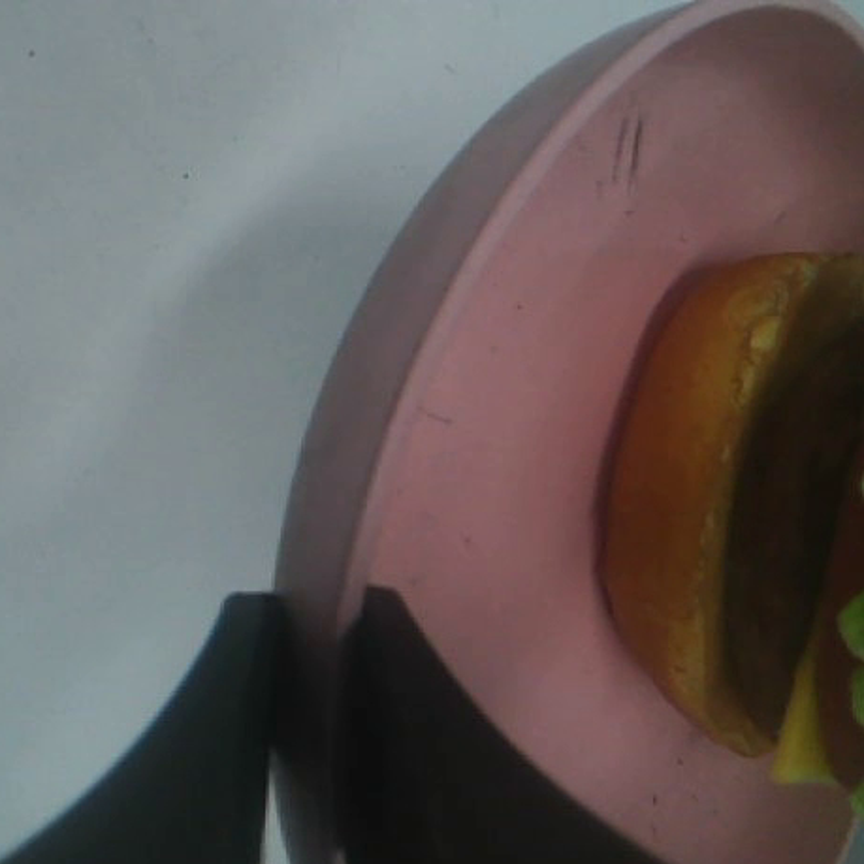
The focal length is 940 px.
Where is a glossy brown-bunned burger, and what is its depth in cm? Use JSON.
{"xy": [742, 511], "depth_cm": 15.8}
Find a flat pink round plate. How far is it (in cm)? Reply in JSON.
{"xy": [496, 471], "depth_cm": 15.4}
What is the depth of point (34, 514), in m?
0.278
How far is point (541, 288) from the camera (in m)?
0.153
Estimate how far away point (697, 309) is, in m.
0.169
